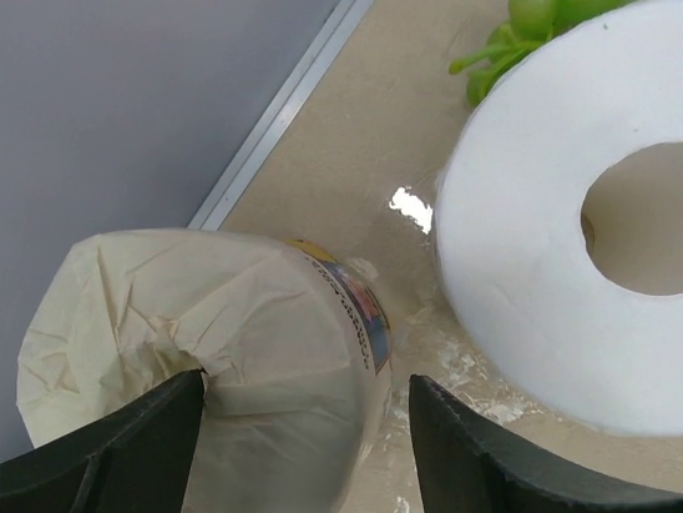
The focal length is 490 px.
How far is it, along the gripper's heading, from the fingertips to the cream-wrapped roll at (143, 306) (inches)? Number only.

0.5

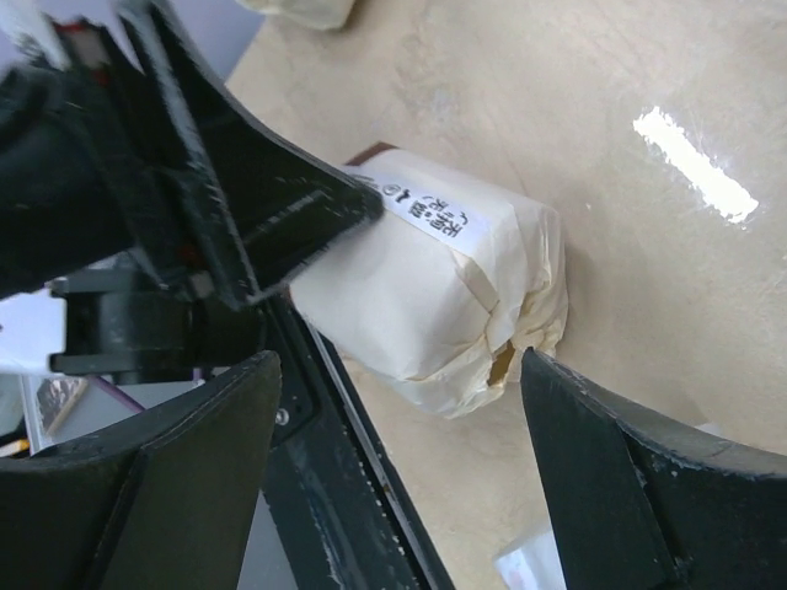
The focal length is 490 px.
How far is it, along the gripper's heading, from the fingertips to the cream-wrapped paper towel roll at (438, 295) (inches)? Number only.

1.8

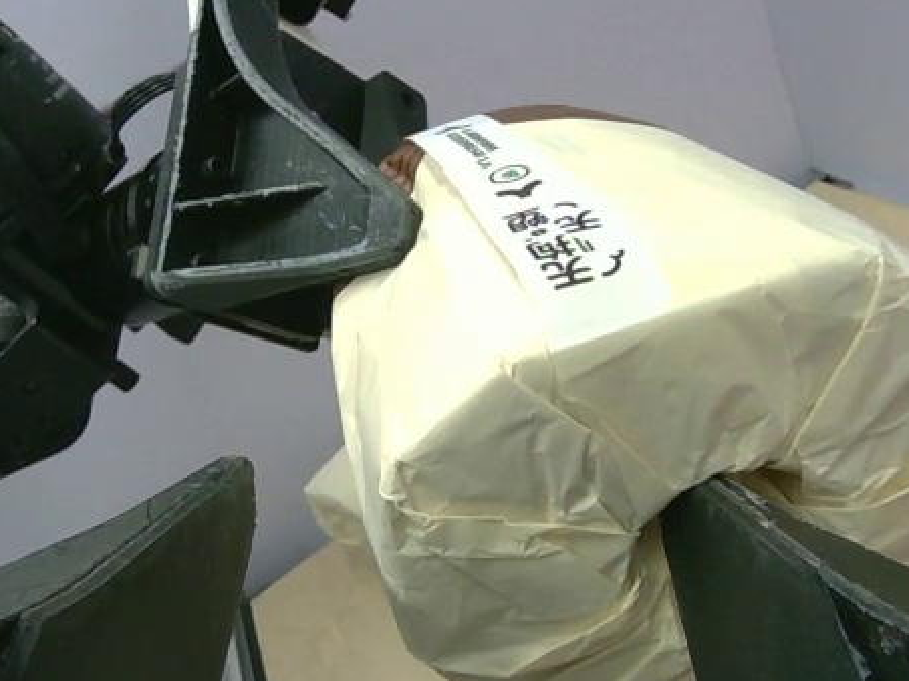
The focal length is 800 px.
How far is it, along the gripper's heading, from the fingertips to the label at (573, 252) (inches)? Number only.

0.5

